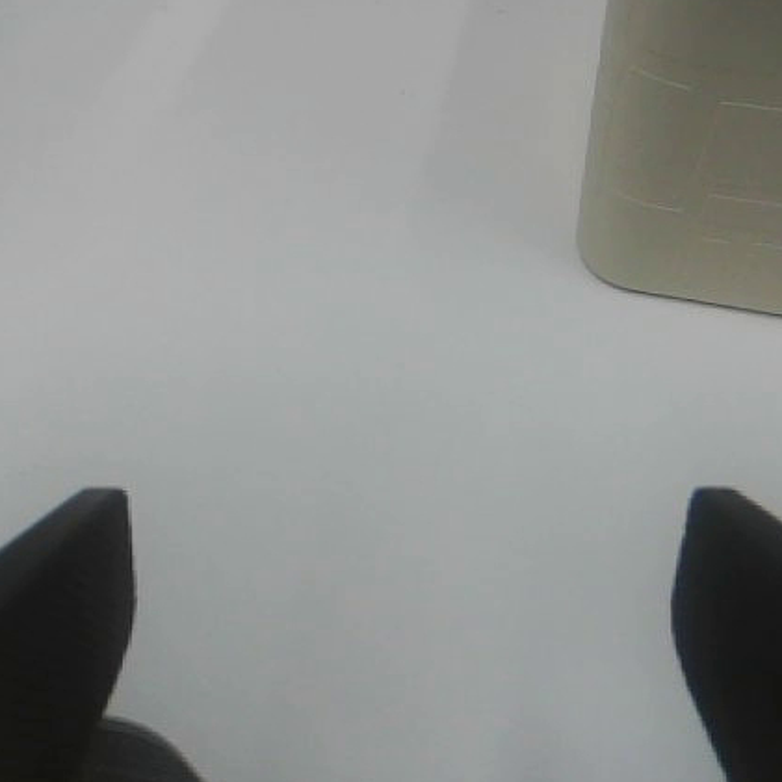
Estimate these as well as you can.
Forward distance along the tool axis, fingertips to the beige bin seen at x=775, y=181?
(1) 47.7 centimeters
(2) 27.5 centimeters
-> (2)
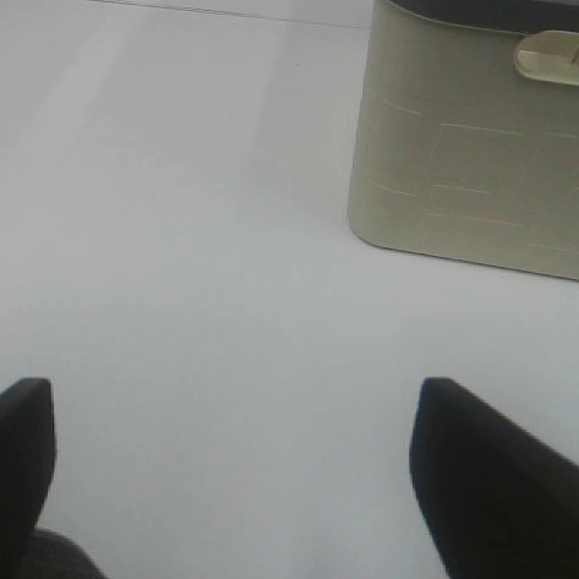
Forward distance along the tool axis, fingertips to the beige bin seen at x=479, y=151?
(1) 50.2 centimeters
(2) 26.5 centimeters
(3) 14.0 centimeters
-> (2)
